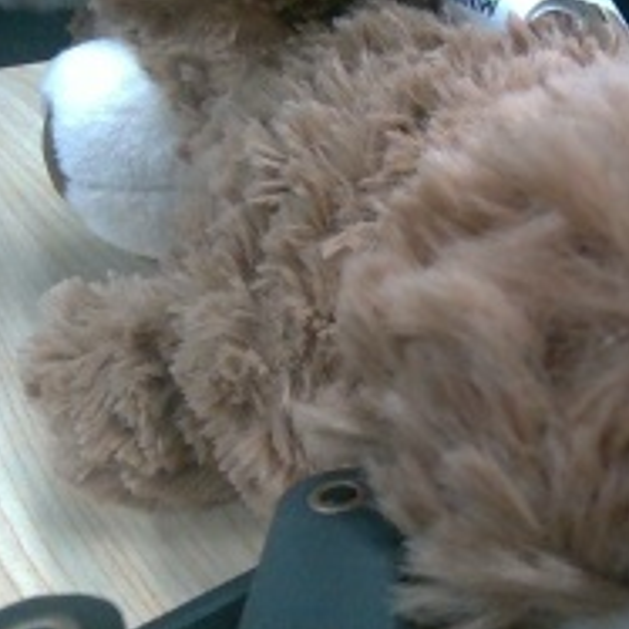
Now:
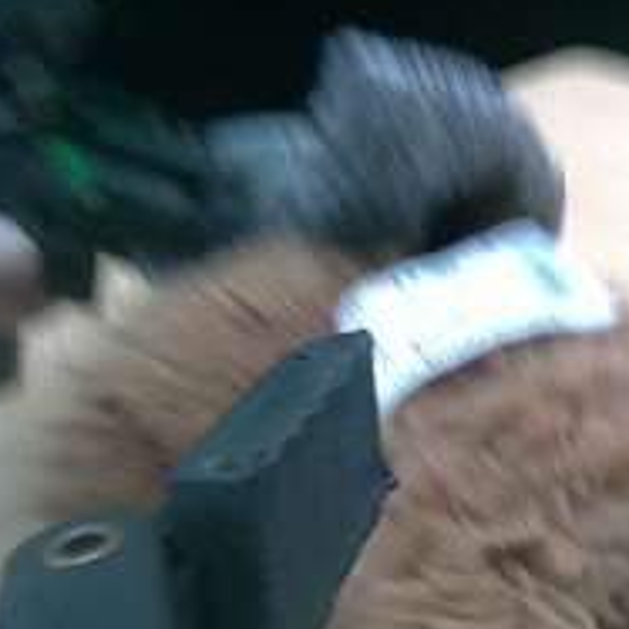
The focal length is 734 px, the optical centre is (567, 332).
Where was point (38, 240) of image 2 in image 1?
out of view
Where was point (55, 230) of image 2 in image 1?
out of view
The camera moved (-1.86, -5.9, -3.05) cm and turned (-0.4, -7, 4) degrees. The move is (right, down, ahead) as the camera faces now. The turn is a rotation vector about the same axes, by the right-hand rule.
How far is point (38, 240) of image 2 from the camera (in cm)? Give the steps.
In image 1: out of view, so can't triangulate
Estimated depth ≈ 21.3 cm
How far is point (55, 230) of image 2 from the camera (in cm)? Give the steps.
In image 1: out of view, so can't triangulate
Estimated depth ≈ 21.4 cm
